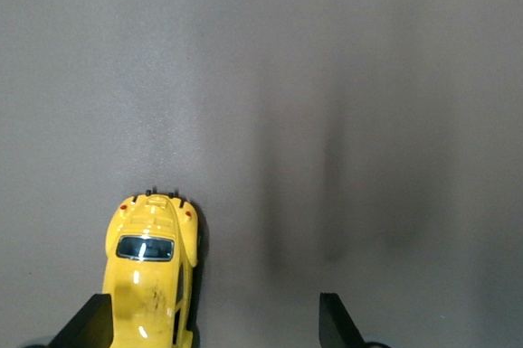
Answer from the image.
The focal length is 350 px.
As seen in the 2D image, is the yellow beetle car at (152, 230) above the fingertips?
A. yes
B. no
A

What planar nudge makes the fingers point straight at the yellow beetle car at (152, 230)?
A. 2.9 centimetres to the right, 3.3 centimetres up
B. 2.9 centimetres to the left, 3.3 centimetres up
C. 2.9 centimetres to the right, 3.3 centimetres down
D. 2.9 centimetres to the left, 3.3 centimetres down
B

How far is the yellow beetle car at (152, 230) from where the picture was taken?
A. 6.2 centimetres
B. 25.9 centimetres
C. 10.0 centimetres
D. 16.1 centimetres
D

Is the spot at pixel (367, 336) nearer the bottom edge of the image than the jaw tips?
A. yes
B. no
A

